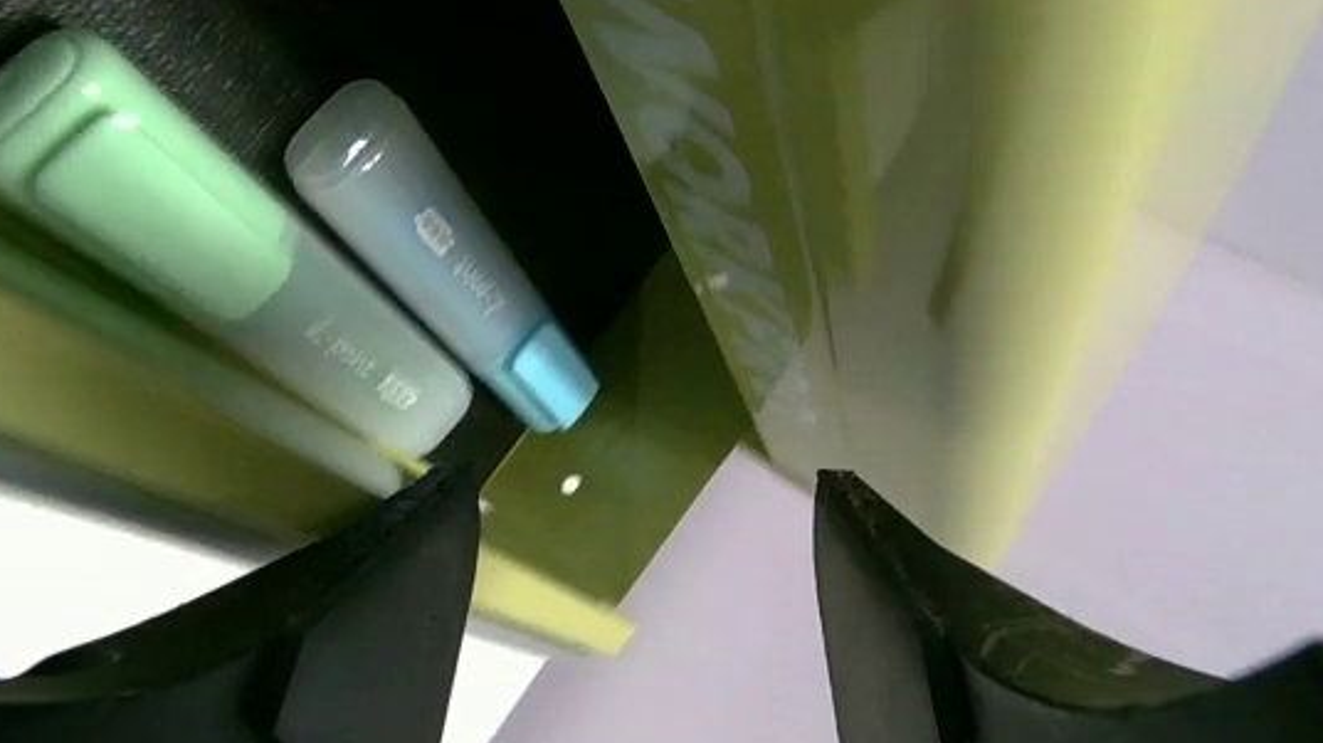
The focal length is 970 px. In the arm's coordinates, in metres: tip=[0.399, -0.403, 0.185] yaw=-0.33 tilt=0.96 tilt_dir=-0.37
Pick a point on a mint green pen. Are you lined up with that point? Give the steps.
Mint green pen: at (65, 134)
Going straight down, the gripper lands at: (342, 305)
Offset right in the image: about -0.024 m
Offset up in the image: about 0.053 m
Image right, in the arm's axes = (cos(yaw), sin(yaw)) = (cos(-0.33), sin(-0.33)) = (0.946, -0.324)
Image up, in the arm's axes = (-sin(yaw), cos(yaw)) = (0.324, 0.946)
Move = offset right * image right + offset up * image up = -0.024 * (0.946, -0.324) + 0.053 * (0.324, 0.946) = (-0.006, 0.058) m
Target = tip + move = (0.399, -0.403) + (-0.006, 0.058) = (0.393, -0.345) m
Length of the move = sqrt((-0.006)^2 + 0.058^2) = 0.058 m
Lined up (within 0.02 m)? 0.058 >= 0.02, so no
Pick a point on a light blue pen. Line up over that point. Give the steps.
Light blue pen: at (366, 166)
Going straight down, the gripper lands at: (342, 305)
Offset right in the image: about 0.015 m
Offset up in the image: about 0.021 m
Image right, in the arm's axes = (cos(yaw), sin(yaw)) = (cos(-0.33), sin(-0.33)) = (0.946, -0.324)
Image up, in the arm's axes = (-sin(yaw), cos(yaw)) = (0.324, 0.946)
Move = offset right * image right + offset up * image up = 0.015 * (0.946, -0.324) + 0.021 * (0.324, 0.946) = (0.021, 0.015) m
Target = tip + move = (0.399, -0.403) + (0.021, 0.015) = (0.420, -0.388) m
Length of the move = sqrt(0.021^2 + 0.015^2) = 0.026 m
Already lined up (within 0.02 m)? 0.026 >= 0.02, so no
